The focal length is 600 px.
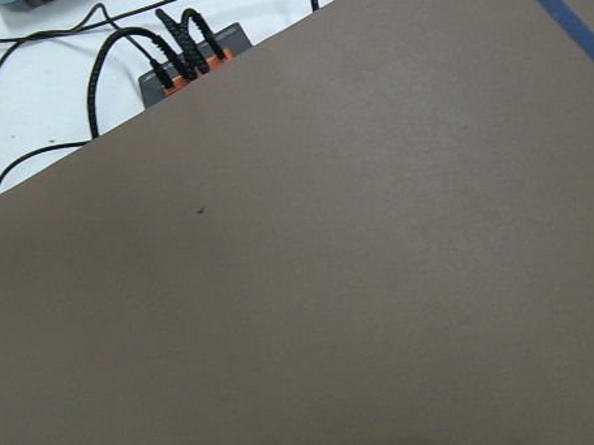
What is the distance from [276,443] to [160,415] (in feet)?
0.190

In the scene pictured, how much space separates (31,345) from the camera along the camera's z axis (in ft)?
1.041

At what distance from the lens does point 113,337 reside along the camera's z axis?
1.005 ft

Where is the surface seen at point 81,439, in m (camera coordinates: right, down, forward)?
(-0.101, 0.102, 0.291)

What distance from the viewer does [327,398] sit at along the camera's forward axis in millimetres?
264

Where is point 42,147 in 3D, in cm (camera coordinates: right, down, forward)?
(-21.1, -6.2, 50.9)

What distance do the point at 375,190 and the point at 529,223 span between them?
74 millimetres

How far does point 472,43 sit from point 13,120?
0.401 metres

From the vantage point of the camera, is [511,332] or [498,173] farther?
[498,173]

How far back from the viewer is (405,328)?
267mm

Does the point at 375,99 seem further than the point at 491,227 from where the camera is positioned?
Yes

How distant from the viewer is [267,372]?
0.907ft

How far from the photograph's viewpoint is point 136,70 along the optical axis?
19.85 inches

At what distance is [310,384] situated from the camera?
10.57 inches

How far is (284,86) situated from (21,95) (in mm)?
313

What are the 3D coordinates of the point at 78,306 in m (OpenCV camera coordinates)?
(-0.113, 0.043, 0.319)

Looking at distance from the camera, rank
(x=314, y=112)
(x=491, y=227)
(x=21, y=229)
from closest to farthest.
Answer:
1. (x=491, y=227)
2. (x=314, y=112)
3. (x=21, y=229)

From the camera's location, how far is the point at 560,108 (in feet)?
0.939

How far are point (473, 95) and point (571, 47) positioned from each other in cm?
5.5

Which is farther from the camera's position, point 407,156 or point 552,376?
point 407,156

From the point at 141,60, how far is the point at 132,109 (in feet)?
0.162

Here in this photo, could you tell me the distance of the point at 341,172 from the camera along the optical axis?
306 millimetres

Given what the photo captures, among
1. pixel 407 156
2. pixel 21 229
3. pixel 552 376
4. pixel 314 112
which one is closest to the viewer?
pixel 552 376
